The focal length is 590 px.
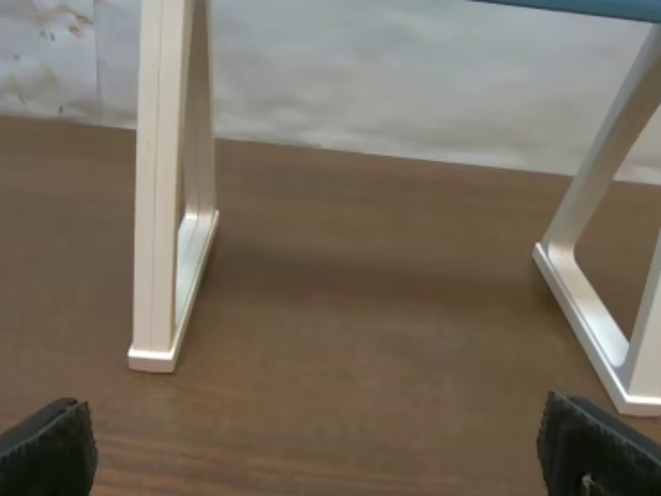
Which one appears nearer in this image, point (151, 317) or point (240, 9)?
point (151, 317)

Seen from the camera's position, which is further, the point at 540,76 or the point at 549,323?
the point at 540,76

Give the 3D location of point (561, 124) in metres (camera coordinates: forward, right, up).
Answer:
(0.621, 0.245, 0.131)

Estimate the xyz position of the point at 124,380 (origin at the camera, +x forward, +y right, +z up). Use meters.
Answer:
(0.330, -0.115, -0.074)

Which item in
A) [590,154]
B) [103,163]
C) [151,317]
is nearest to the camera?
[151,317]

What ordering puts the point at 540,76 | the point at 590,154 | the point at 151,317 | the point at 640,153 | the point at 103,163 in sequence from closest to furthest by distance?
the point at 151,317 < the point at 590,154 < the point at 103,163 < the point at 540,76 < the point at 640,153

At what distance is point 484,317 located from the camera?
41.6 centimetres

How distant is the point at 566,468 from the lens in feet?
0.295

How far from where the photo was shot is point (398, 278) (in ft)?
1.457

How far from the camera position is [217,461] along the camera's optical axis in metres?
0.295

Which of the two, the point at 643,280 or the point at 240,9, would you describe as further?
the point at 240,9

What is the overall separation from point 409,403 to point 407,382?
0.016 metres

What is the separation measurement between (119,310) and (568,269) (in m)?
0.330

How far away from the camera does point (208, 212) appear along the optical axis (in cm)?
45.4

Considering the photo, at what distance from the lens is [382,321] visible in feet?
1.317

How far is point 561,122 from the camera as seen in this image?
62.0 centimetres

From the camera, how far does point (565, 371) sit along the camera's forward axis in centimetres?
38.0

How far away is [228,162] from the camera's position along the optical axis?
1.895ft

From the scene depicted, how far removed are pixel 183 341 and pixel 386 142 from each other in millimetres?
351

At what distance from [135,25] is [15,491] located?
573mm

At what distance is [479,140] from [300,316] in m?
0.337

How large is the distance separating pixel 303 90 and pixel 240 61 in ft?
0.228

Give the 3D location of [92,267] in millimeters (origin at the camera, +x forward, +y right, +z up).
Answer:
(409, -167, -14)
